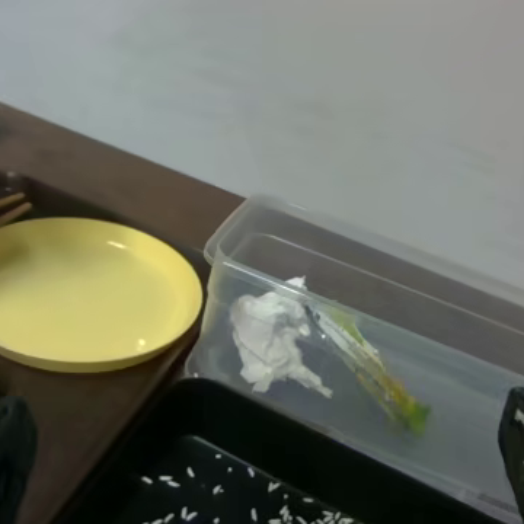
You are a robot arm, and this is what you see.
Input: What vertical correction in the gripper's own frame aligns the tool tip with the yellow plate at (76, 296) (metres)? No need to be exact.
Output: Down: 0.11 m.
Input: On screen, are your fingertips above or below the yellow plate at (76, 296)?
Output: Below.
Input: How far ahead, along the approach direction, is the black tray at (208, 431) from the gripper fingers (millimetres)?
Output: 147 mm.
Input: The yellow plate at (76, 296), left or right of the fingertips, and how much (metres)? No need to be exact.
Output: Left: 0.14 m.
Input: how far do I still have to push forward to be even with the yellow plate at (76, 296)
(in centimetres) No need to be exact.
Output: 25 cm.
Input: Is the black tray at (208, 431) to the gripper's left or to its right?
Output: Left.
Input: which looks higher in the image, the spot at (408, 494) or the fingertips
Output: The fingertips.
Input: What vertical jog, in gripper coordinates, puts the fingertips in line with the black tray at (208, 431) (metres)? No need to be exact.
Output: Down: 0.14 m.
